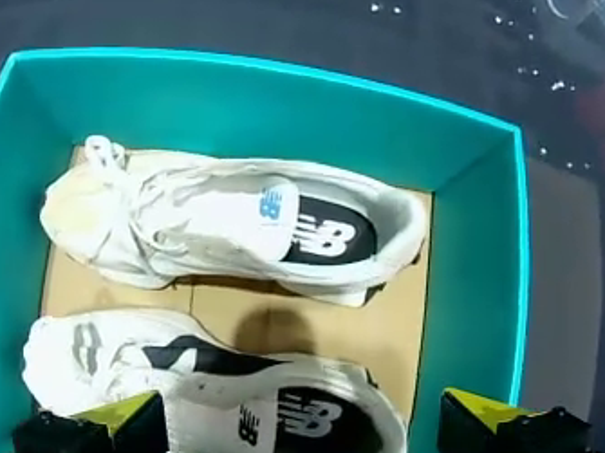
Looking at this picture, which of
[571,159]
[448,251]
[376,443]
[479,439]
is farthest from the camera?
[571,159]

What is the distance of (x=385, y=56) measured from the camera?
0.408m

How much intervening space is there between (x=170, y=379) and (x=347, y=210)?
17.0cm

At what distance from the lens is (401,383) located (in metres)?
0.318

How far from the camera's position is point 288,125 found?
0.902ft

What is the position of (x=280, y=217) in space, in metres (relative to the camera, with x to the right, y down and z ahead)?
(-0.014, -0.006, 0.252)

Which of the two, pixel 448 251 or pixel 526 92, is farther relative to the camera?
pixel 526 92

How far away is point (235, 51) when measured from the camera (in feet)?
1.243

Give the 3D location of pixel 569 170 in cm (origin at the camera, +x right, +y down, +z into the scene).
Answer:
(35.9, -8.4, 42.3)

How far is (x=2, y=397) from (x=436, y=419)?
354 millimetres

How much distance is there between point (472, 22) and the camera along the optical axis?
1.496ft

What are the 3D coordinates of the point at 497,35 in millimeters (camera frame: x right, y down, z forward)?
(283, -287, 460)

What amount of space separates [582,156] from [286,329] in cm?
47.3

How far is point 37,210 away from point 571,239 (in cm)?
57.8

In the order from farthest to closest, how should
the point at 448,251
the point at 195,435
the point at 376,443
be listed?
the point at 448,251
the point at 376,443
the point at 195,435

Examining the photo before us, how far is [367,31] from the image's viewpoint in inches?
16.30

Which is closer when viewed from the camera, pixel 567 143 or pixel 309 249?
pixel 309 249

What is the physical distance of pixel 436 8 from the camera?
1.474ft

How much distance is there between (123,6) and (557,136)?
0.583 m

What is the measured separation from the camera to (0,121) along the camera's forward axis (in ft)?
0.646

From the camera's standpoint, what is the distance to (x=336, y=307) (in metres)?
0.324

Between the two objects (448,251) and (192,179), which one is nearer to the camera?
(192,179)

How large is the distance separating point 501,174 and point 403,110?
8.6cm
